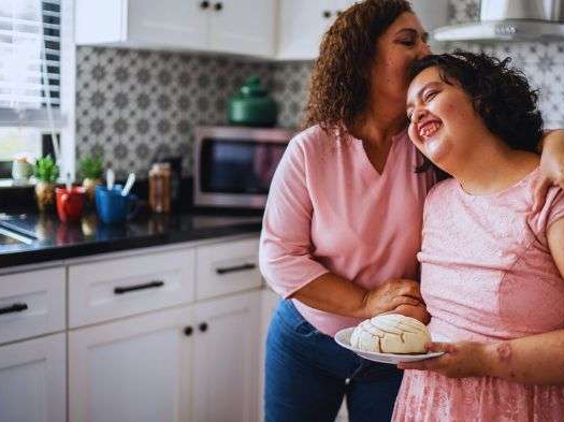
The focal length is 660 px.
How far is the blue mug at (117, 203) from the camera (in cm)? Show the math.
Opposite edges: (94, 201), (135, 201)
Physical size: about 14.1 cm
Apparent size = 135 - 94 = 41 px
Distance = focal length * physical size / apparent size = 660 * 14.1 / 41 = 227.0 cm
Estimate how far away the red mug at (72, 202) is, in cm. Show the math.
Opposite edges: (69, 187), (69, 222)
Physical size: about 12.4 cm
Apparent size = 222 - 187 = 35 px
Distance = focal length * physical size / apparent size = 660 * 12.4 / 35 = 233.8 cm
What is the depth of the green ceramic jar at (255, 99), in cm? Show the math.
Opposite edges: (227, 107), (278, 107)
Physical size: about 22.1 cm
Apparent size = 278 - 227 = 51 px
Distance = focal length * physical size / apparent size = 660 * 22.1 / 51 = 286.0 cm
